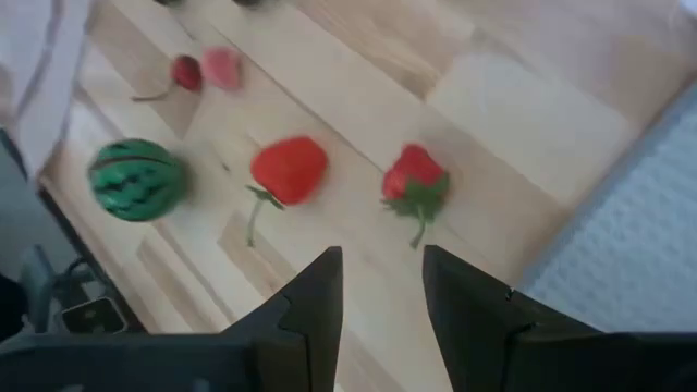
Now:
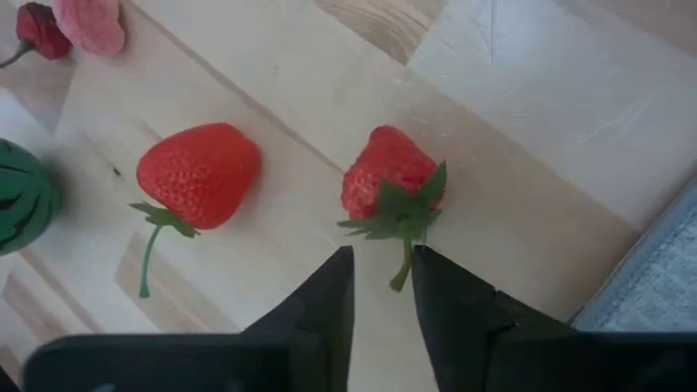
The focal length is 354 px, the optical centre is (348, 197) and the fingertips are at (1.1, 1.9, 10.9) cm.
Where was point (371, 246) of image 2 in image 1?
[399, 218]
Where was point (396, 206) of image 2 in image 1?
[417, 196]
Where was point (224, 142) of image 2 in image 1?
[305, 150]
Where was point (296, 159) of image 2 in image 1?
[350, 160]
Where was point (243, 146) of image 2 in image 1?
[316, 152]
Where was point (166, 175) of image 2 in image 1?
[268, 169]
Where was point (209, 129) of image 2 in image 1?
[296, 141]
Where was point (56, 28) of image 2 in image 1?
[198, 72]
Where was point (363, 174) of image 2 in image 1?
[396, 175]
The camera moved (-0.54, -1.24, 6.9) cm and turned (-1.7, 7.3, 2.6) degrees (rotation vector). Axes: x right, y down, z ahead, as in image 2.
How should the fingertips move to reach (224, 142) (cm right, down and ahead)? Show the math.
Match in image 1: (305, 150)
Lens distortion: small
Corrected for the turn = (305, 150) rotated by (1.7, -7.3, -2.6) degrees = (256, 141)
Disparity in x = 256 - 224 = 32 px
Pixels from centre = 256 - 348 = -92 px
Depth = (focal length × move right - pixels from centre × move ahead) / disparity = (354 × (-0.54) - (-92) × 6.9) / 32 = (-191.16 - (-634.8)) / 32 = 443.64 / 32 = 13.9 cm
Right of the camera = (x - centre x) × depth / focal length = (224 - 348) × 13.9 / 354 = -4.9 cm
Down from the camera = (y - centre y) × depth / focal length = (142 - 197) × 13.9 / 354 = -2.2 cm
From the fingertips = (right, down, depth) - fingertips = (-4.9, -2.2, 13.9) - (1.1, 1.9, 10.9) = (-6.0, -4.1, 3.0) cm
Between the fingers? no
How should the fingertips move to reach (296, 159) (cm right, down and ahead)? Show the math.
Match in image 1: (350, 160)
Lens distortion: small
Corrected for the turn = (350, 160) rotated by (1.7, -7.3, -2.6) degrees = (303, 150)
Disparity in y = 150 - 159 = -9 px, too small to triangulate
Depth ≈ 14.3 cm
Right of the camera = (x - centre x) × depth / focal length = (296 - 348) × 14.3 / 354 = -2.1 cm
Down from the camera = (y - centre y) × depth / focal length = (159 - 197) × 14.3 / 354 = -1.5 cm
From the fingertips = (right, down, depth) - fingertips = (-2.1, -1.5, 14.3) - (1.1, 1.9, 10.9) = (-3.2, -3.4, 3.4) cm
Between the fingers? no
